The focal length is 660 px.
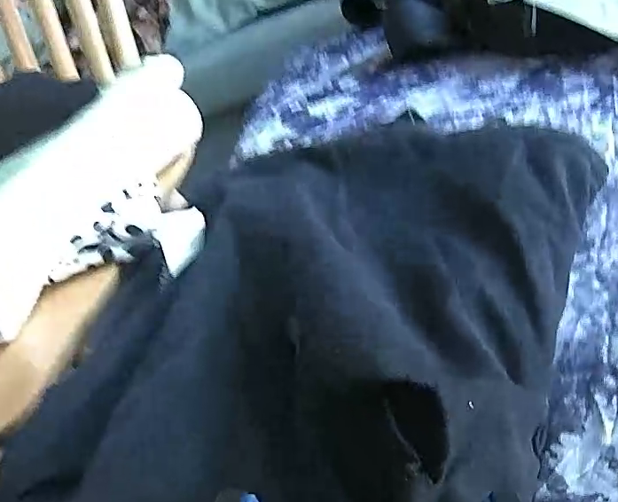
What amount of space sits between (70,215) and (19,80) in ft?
0.407

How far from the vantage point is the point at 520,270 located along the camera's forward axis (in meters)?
0.291

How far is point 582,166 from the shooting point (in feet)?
1.134

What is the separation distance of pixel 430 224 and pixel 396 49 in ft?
1.087

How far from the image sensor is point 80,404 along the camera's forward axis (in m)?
0.296

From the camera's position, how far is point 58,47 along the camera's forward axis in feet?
1.981

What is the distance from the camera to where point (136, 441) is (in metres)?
0.268

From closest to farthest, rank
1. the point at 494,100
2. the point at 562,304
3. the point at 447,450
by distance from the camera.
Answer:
1. the point at 447,450
2. the point at 562,304
3. the point at 494,100

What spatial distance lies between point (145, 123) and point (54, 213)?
111mm

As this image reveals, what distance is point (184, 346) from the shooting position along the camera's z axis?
0.309 metres

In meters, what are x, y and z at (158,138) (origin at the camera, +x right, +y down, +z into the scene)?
(-0.120, -0.091, 0.514)

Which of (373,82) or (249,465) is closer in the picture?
(249,465)

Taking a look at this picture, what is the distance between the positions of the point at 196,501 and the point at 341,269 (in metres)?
0.125

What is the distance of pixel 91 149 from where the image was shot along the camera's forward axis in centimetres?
46.0

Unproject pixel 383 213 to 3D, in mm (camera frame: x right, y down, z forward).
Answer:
(41, -21, 363)

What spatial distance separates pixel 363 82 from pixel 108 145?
0.259 meters

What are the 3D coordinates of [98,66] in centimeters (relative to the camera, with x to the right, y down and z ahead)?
(-19.7, -17.5, 58.1)

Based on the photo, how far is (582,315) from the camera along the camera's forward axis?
0.970 ft

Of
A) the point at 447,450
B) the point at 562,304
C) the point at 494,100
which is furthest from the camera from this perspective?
the point at 494,100

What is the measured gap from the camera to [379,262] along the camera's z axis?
32.6 centimetres

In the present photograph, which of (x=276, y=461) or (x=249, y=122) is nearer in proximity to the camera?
(x=276, y=461)

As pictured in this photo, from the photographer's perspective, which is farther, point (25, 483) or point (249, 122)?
point (249, 122)

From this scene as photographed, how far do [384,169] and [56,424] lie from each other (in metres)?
0.231
